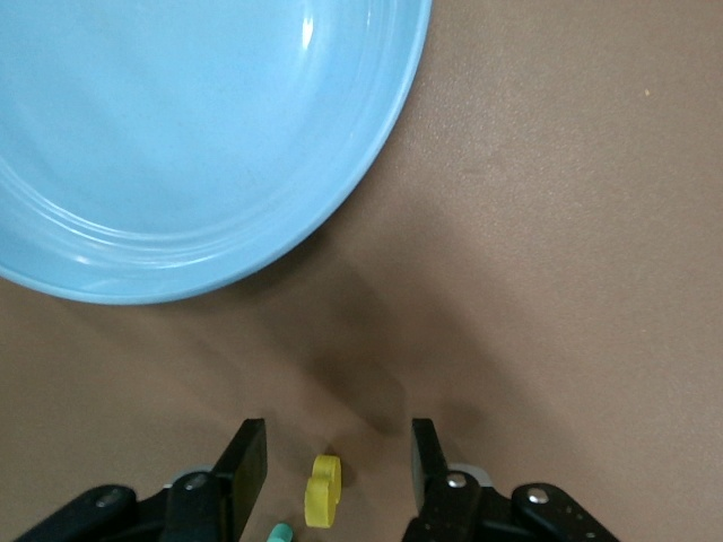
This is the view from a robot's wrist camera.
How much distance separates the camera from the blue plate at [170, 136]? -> About 15.3 centimeters from the camera.
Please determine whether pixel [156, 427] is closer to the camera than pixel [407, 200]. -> no
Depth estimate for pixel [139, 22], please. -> 14.8 centimeters or so.
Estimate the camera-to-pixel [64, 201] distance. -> It's 15.8 centimeters away.
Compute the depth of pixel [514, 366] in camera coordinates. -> It's about 15.8 centimeters away.
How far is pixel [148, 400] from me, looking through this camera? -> Its depth is about 17.5 centimeters.
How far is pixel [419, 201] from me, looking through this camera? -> About 15.3 centimeters.
